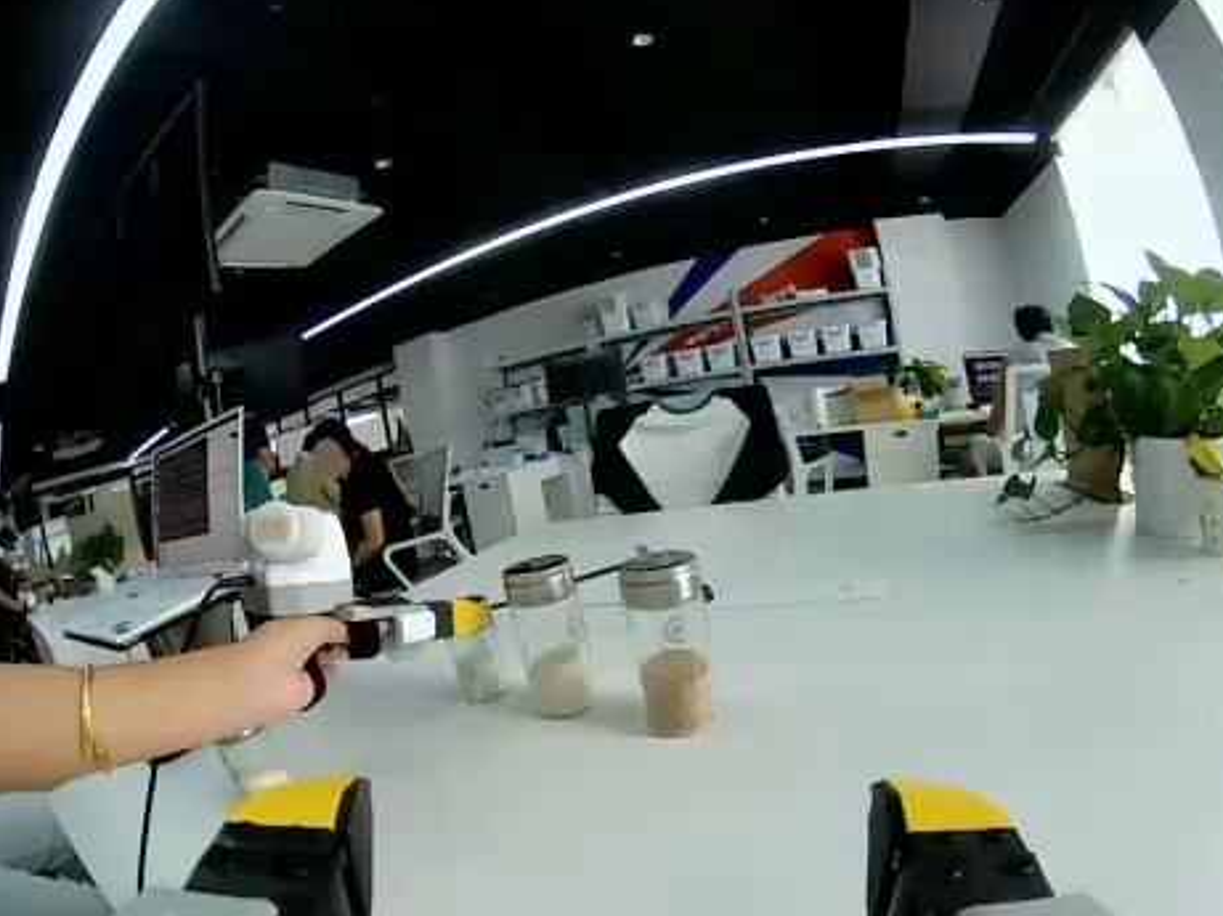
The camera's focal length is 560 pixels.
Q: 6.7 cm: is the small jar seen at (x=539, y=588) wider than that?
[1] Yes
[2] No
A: 2
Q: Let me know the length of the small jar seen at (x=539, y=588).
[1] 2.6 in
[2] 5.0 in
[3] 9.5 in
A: 2
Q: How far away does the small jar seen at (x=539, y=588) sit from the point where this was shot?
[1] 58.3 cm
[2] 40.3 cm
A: 2
